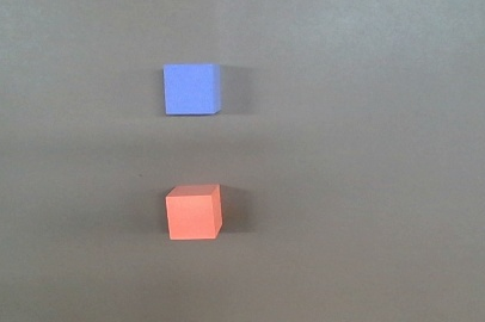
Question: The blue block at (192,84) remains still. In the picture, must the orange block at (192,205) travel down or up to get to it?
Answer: Up.

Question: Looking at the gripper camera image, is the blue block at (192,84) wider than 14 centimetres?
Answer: No.

